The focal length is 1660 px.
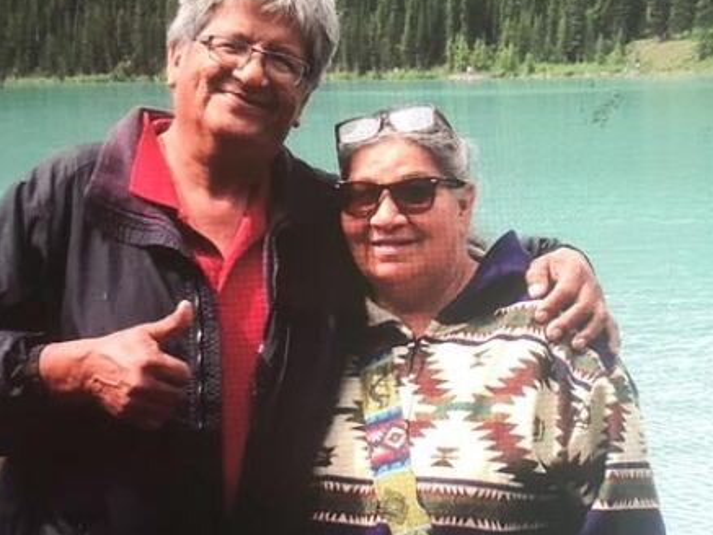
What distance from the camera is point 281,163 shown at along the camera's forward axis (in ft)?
7.09

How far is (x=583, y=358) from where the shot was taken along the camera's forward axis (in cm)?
209

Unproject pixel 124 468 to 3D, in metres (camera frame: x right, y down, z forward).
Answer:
(-0.28, 0.25, 2.05)

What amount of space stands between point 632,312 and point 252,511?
12678 millimetres

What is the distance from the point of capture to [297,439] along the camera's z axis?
206cm

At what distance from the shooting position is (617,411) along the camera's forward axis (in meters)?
2.05

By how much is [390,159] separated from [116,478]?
532 millimetres

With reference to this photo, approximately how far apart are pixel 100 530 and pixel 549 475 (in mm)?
553

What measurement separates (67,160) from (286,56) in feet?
1.00

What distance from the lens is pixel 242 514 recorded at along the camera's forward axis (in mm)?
2072

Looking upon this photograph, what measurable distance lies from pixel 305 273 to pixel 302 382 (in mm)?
143

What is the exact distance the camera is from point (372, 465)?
2.06 meters

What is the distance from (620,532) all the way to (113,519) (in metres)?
0.63

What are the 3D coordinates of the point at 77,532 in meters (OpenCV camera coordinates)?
(-0.34, 0.32, 2.04)

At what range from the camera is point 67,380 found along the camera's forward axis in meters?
1.99

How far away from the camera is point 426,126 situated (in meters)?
2.14

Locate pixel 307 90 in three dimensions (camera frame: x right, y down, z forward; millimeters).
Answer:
(-65, -235, 2205)

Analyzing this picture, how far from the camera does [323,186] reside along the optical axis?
7.18 ft
